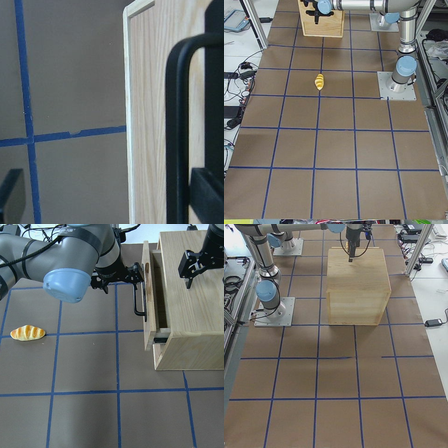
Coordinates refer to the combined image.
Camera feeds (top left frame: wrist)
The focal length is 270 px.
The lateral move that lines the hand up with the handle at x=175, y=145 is 3.4 cm right.
